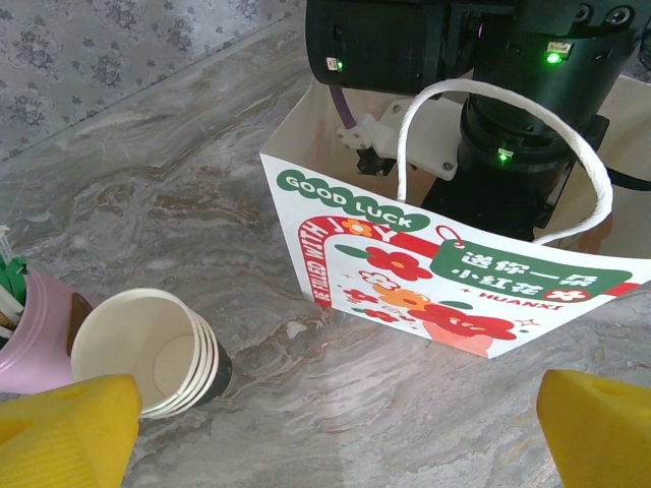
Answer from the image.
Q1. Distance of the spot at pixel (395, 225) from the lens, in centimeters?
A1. About 22.9 cm.

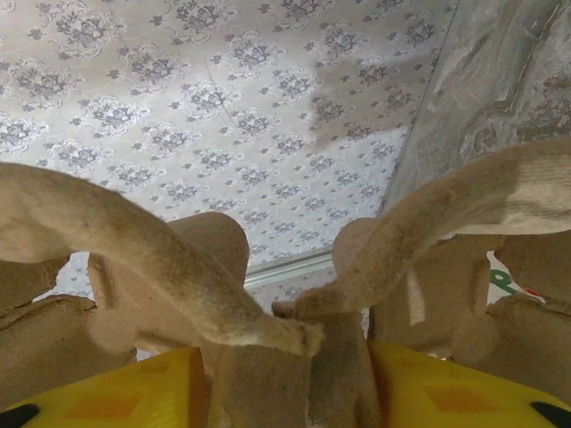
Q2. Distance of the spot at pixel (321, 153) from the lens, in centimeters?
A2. About 70.6 cm.

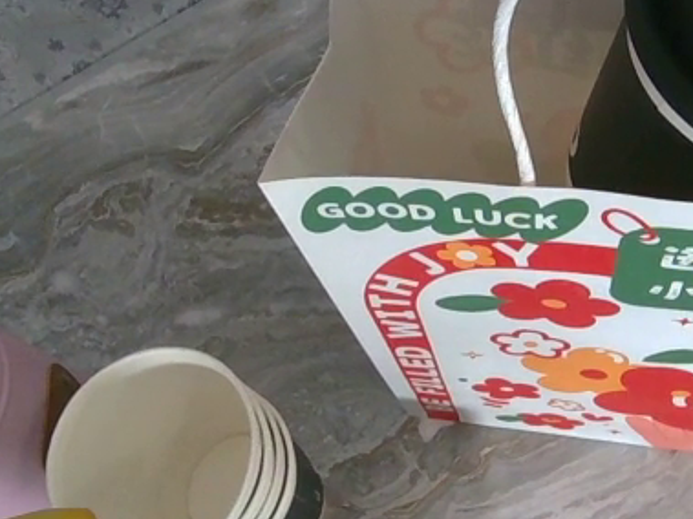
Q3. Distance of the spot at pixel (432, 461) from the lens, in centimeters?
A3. About 42.7 cm.

